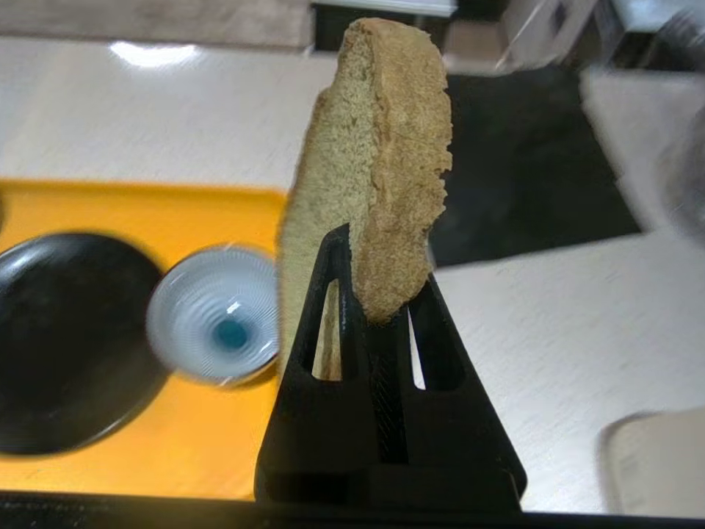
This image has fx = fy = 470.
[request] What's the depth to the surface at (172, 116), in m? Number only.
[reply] 0.537
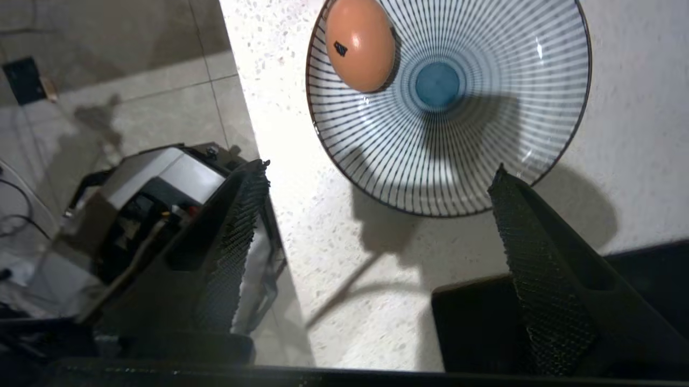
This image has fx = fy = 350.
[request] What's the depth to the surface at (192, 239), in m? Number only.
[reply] 0.085
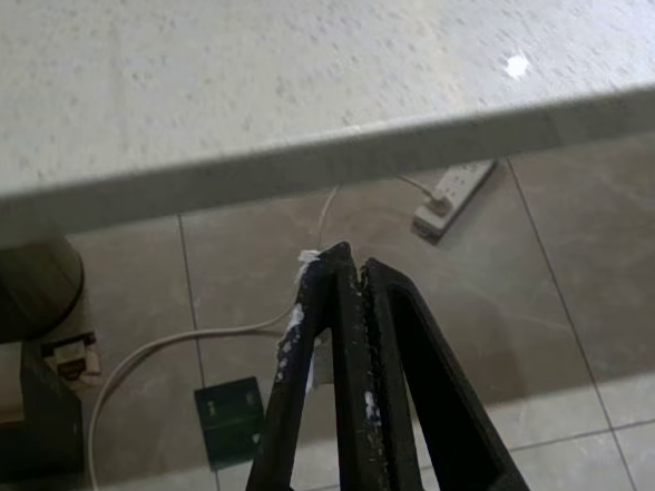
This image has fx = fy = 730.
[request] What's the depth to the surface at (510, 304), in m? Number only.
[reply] 1.175
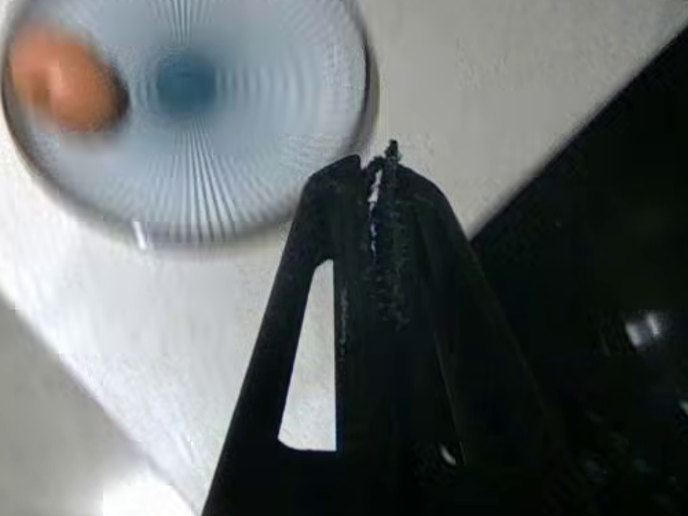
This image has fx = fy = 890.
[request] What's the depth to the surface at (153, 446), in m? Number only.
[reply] 0.407
